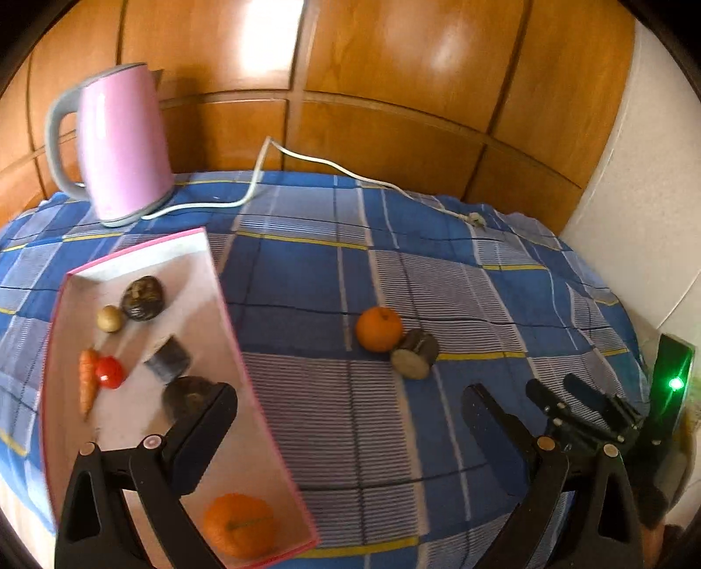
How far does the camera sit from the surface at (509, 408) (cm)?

20.9 centimetres

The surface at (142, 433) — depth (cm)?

13.4 centimetres

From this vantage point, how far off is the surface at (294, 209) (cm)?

36.3 centimetres

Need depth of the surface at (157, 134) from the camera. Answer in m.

0.255 metres

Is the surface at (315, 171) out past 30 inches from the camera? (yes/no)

no

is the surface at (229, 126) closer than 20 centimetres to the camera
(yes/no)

no

